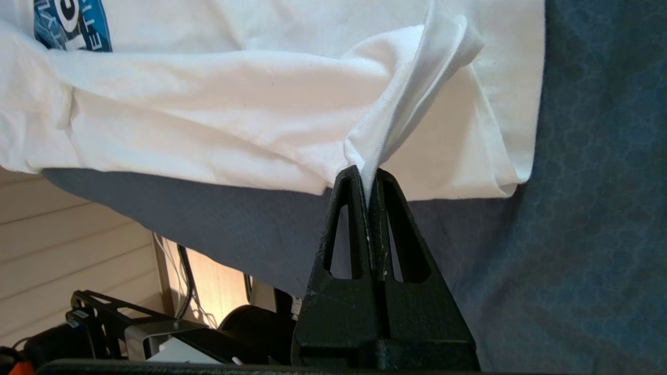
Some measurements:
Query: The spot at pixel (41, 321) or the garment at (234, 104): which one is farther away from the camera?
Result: The spot at pixel (41, 321).
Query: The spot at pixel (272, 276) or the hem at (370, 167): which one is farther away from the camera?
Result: The spot at pixel (272, 276).
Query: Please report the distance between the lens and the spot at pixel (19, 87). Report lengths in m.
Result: Around 0.392 m.
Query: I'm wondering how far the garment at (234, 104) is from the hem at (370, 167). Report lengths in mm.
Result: Around 132 mm.
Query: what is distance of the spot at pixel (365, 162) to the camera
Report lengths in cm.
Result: Around 12.1 cm.
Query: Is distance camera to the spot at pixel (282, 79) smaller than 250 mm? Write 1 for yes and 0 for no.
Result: 1
